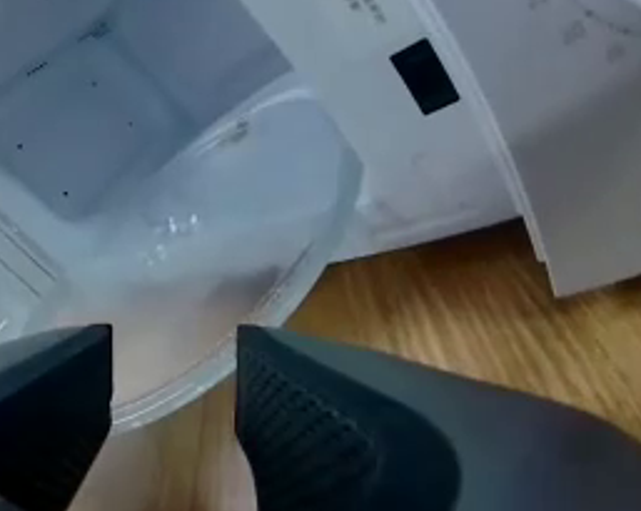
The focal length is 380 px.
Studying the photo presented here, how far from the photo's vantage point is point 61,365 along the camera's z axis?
6.9 cm

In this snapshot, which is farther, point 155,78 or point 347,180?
point 155,78

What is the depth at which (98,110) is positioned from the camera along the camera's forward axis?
344 millimetres

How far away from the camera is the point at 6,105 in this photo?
0.24 metres

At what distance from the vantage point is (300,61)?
106mm

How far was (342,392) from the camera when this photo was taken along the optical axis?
0.08 metres

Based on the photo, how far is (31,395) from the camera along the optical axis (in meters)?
0.06

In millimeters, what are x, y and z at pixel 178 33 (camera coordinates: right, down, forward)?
(-149, -249, 353)

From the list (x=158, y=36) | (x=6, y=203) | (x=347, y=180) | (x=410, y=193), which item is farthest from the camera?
(x=158, y=36)

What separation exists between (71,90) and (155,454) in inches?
14.03

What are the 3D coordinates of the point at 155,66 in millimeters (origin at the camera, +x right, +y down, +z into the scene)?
(-192, -230, 388)

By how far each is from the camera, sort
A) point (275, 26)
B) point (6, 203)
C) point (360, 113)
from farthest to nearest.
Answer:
point (6, 203), point (360, 113), point (275, 26)

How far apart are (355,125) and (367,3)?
0.04 meters

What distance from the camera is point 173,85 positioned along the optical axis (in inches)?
16.11

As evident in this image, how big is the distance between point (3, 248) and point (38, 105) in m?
0.15

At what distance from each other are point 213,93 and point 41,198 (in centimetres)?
24.2

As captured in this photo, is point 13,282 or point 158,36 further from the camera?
point 158,36

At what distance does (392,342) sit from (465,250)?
1.92 inches

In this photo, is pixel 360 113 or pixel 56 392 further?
pixel 360 113

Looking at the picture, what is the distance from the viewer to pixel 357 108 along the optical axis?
0.12 meters

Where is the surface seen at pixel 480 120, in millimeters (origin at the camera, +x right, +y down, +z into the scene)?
(50, -37, 113)

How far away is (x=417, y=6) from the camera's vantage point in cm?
8.9

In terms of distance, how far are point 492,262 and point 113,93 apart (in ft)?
1.34
